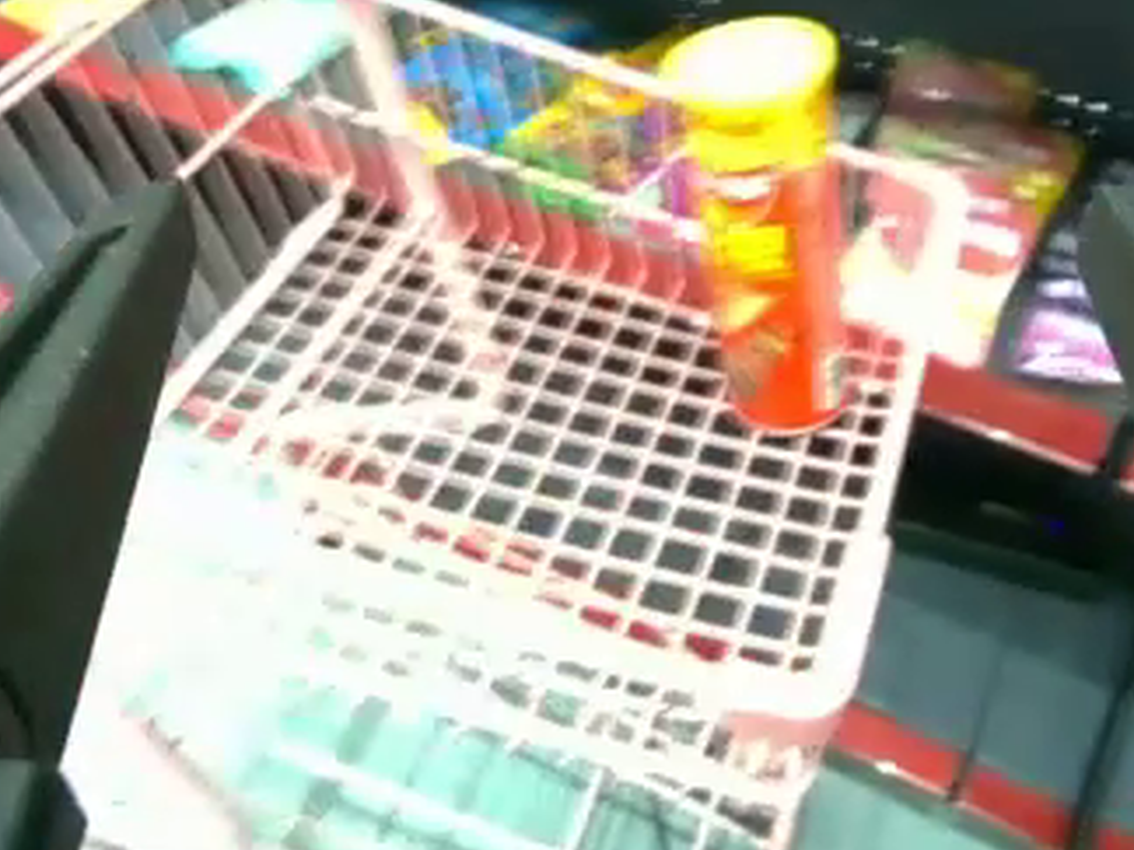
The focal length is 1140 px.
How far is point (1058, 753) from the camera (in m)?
0.976
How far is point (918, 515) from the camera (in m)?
1.076
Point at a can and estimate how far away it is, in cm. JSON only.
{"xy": [750, 64], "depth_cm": 48.5}
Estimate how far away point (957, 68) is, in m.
0.944
